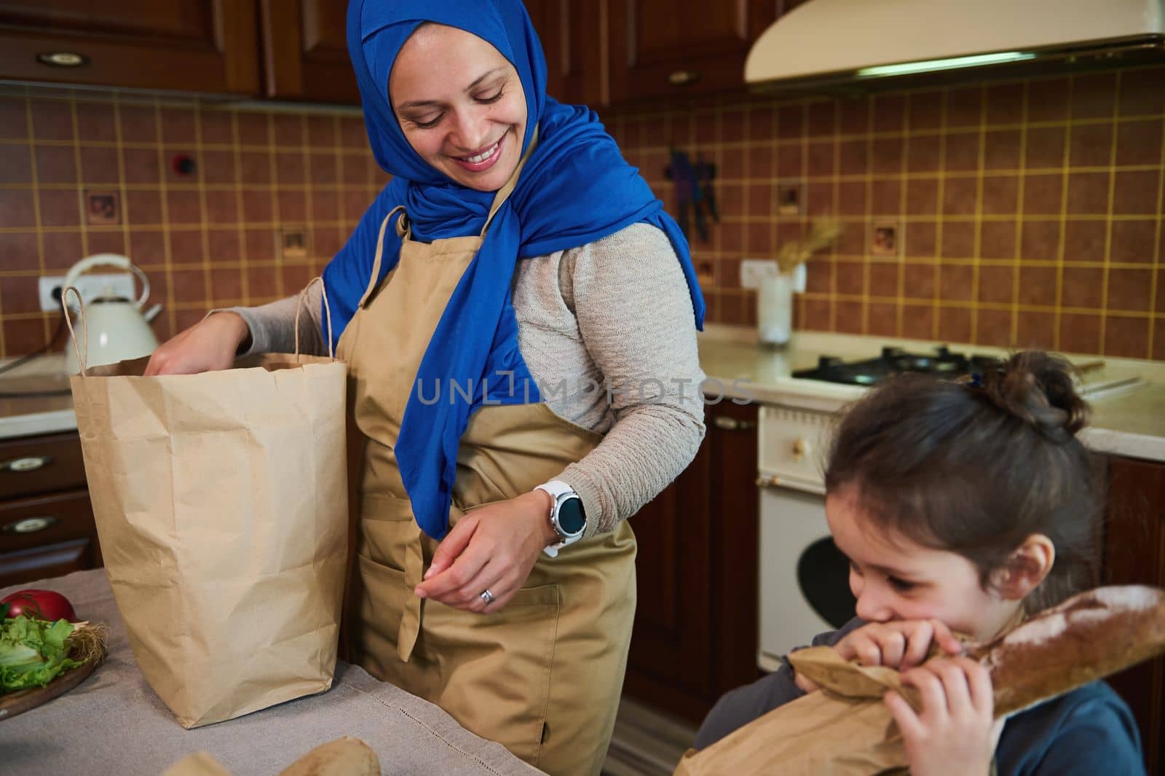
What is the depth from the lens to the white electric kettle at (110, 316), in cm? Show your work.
Edge pixels: (108, 253), (108, 365)
Actual size across the line of sight: about 24.8 cm
Size in the image = 365 - 253 = 112 px
Focal length: about 1000 px
Distance = focal length * actual size / size in the image = 1000 * 24.8 / 112 = 221.4 cm
